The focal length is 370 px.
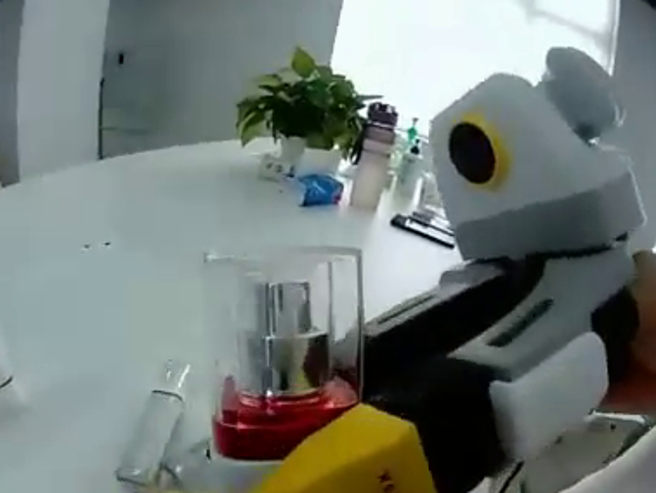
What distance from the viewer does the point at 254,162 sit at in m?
1.140

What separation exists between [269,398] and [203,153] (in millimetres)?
1223

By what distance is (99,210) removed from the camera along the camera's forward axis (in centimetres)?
60.8

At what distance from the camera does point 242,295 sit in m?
0.089

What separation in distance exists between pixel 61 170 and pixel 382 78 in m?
1.929

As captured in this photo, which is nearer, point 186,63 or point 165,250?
point 165,250

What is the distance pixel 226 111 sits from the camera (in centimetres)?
262.8

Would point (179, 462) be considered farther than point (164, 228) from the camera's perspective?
No

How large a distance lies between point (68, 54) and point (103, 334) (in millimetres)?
2589

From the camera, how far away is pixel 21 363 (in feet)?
0.825

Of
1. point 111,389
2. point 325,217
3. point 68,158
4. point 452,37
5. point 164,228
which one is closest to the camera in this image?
point 111,389

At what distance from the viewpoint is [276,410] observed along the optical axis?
7.7cm

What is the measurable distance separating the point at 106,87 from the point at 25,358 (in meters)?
3.609

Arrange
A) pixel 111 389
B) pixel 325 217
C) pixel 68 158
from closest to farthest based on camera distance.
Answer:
pixel 111 389 < pixel 325 217 < pixel 68 158

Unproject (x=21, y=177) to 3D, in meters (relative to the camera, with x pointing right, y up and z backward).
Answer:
(-2.013, 0.611, -1.834)

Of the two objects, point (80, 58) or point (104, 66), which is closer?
point (80, 58)

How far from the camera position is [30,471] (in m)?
0.164

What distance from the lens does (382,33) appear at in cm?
207.7

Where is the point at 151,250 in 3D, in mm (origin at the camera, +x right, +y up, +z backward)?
(-256, 2, -497)

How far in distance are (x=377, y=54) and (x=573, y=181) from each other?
2409 millimetres

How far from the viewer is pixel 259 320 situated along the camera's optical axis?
0.282 feet

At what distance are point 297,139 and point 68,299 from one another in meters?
0.709

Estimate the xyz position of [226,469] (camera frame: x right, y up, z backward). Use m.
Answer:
(-0.023, -0.051, -0.071)
